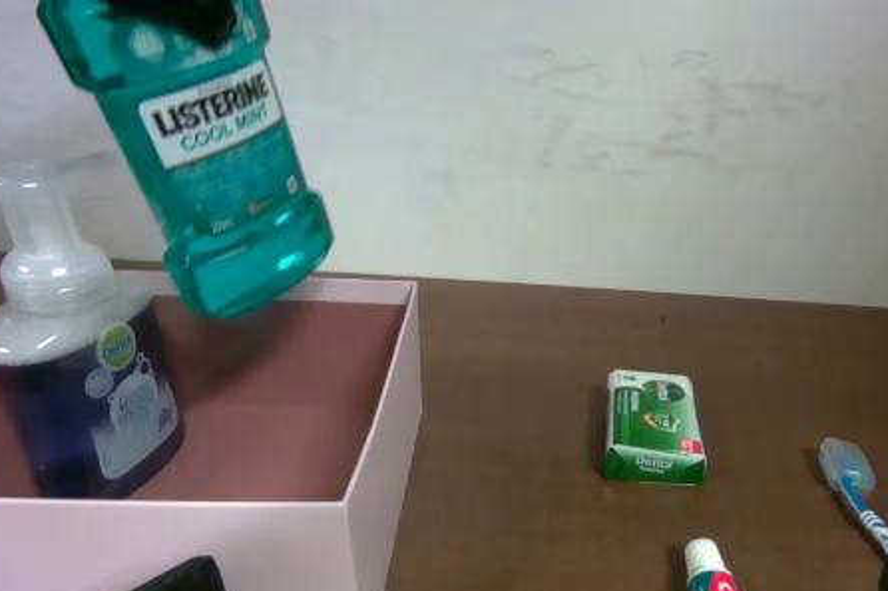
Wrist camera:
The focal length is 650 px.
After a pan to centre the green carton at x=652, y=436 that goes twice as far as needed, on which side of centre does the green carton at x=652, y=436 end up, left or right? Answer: left
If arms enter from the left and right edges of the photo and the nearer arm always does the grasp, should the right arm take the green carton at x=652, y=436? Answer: yes
